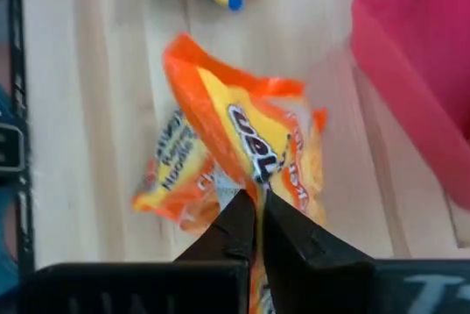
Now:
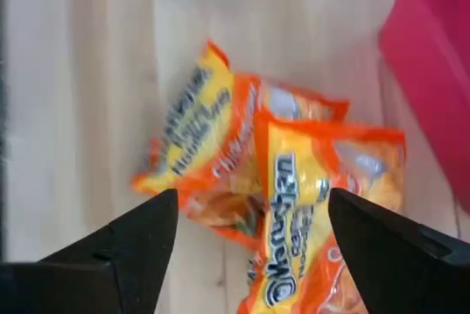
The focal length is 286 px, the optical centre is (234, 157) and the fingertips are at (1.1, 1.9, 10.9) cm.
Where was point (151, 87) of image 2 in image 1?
[149, 115]
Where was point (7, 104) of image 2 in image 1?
[32, 143]
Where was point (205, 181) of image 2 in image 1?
[192, 194]
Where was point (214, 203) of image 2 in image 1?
[204, 212]
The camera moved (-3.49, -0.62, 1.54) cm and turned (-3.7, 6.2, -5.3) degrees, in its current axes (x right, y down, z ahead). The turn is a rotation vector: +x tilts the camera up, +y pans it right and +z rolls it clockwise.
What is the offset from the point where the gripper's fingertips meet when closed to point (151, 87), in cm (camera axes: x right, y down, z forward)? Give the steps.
Match in image 1: (149, 115)
Lens distortion: small
Without the rotation = (149, 115) rotated by (3.7, -6.2, 5.3) degrees = (118, 84)
Parallax in x = 118 - 151 = -33 px
Pixels from centre = 118 - 234 = -116 px
Depth = (focal length × move right - pixels from centre × move ahead) / parallax = (286 × (-3.49) - (-116) × 1.54) / (-33) = (-998.14 - (-178.64)) / (-33) = -819.5 / (-33) = 24.8 cm
Right of the camera = (x - centre x) × depth / focal length = (151 - 234) × 24.8 / 286 = -7.2 cm
Down from the camera = (y - centre y) × depth / focal length = (87 - 157) × 24.8 / 286 = -6.1 cm
Offset = (right, down, depth) - fingertips = (-7.2, -6.1, 24.8) - (1.1, 1.9, 10.9) = (-8.3, -8.0, 13.9) cm
Is that point where the fingertips would close? no
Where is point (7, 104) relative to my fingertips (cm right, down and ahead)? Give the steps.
Match in image 1: (32, 143)
Lens distortion: small
Without the rotation = (32, 143) rotated by (3.7, -6.2, 5.3) degrees = (-17, 100)
Parallax in x = -17 - 7 = -24 px
Pixels from centre = -17 - 234 = -251 px
Depth = (focal length × move right - pixels from centre × move ahead) / parallax = (286 × (-3.49) - (-251) × 1.54) / (-24) = (-998.14 - (-386.54)) / (-24) = -611.6 / (-24) = 25.5 cm
Right of the camera ≈ -20.6 cm
Down from the camera ≈ -4.7 cm
Offset = (right, down, depth) - fingertips = (-20.6, -4.7, 25.5) - (1.1, 1.9, 10.9) = (-21.7, -6.6, 14.6) cm
Is that point where the fingertips would close? no
